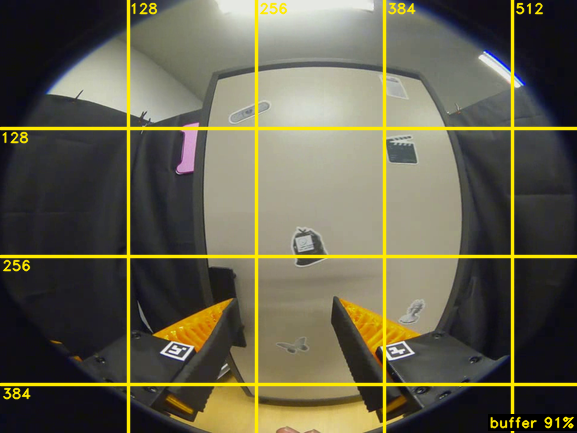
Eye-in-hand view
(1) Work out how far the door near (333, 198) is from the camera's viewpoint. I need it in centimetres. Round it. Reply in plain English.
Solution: Approximately 20 cm.
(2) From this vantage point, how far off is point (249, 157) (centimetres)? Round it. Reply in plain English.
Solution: About 21 cm from the camera.
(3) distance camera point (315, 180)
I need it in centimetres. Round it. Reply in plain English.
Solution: I'd say 20 cm.
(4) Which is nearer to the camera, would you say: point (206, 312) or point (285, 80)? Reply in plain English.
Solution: Going with point (206, 312).
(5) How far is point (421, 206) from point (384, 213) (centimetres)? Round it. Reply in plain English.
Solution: The distance is about 5 cm.
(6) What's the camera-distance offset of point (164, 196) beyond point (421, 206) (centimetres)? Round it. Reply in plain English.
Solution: Around 72 cm deeper.
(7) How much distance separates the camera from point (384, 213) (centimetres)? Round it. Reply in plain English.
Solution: 19 cm or so.
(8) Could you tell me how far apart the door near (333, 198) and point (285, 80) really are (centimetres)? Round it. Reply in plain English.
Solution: My estimate is 20 cm.
